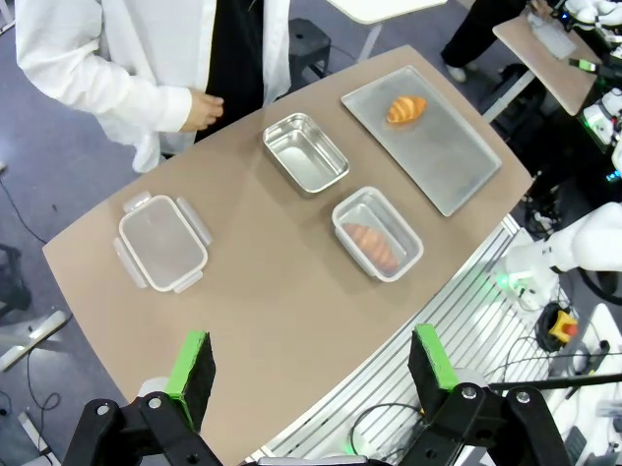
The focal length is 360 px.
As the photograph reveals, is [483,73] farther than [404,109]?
Yes

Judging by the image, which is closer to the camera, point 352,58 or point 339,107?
point 339,107

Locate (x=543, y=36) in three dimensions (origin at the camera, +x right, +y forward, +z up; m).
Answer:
(1.395, 1.580, 1.187)

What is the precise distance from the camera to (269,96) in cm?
84.6

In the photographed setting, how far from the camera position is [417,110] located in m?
0.89

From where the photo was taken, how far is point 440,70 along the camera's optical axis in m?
2.34

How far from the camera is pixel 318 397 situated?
64.4 cm

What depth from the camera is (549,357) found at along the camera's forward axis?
925 millimetres

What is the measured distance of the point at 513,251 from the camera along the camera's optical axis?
0.97m

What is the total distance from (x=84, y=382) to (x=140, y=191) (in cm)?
115.4

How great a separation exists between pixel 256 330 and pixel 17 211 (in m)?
1.69

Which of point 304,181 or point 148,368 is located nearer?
point 148,368

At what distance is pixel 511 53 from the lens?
106.48 inches

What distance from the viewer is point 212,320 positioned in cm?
65.4

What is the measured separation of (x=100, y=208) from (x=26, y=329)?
1.16m

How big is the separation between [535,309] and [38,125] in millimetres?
2558

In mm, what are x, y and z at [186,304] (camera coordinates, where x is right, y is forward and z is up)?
(-242, 654, -138)

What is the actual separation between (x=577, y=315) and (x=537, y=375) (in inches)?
11.79

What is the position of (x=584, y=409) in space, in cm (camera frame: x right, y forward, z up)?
(91.1, 82.6, -58.4)

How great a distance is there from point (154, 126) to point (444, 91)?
83.8 centimetres

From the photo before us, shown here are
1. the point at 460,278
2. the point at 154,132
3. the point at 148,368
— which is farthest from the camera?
the point at 460,278

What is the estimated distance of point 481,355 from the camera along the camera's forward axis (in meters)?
0.88

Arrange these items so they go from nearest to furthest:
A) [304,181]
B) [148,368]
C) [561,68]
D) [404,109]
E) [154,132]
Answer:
1. [148,368]
2. [154,132]
3. [304,181]
4. [404,109]
5. [561,68]
